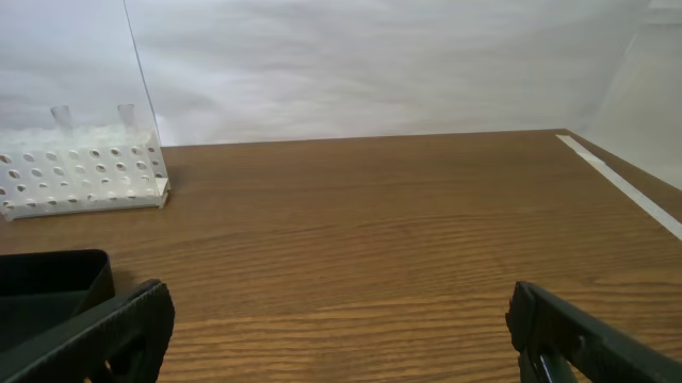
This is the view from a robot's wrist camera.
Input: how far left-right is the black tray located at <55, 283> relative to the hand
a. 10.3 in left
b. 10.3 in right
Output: a
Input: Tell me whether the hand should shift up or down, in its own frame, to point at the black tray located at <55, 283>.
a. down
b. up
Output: a
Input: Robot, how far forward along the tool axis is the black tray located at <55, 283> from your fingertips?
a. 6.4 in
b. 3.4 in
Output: a
